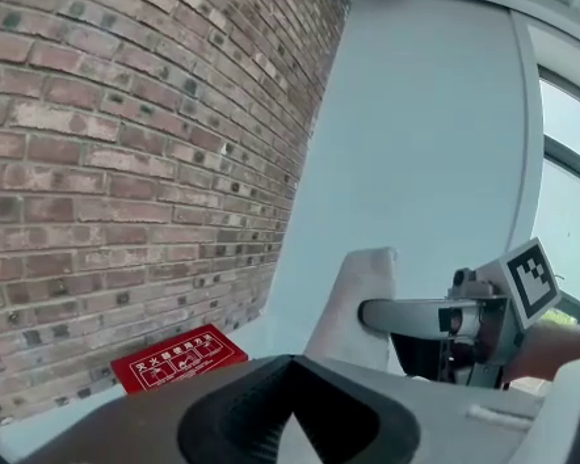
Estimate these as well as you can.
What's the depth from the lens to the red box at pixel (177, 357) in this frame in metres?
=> 0.444 m
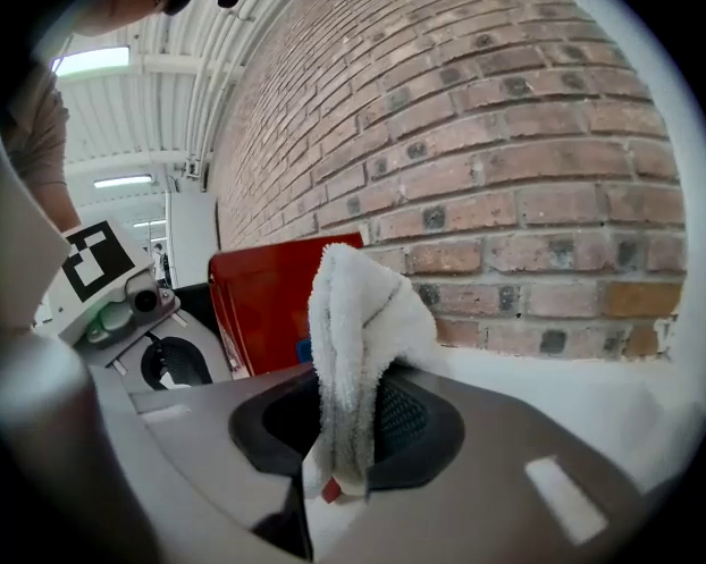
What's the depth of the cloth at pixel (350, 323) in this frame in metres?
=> 0.078 m
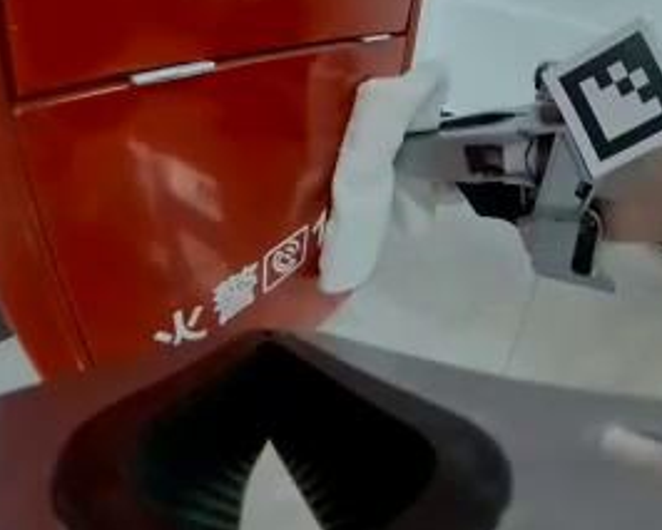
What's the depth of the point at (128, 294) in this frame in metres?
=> 0.160 m
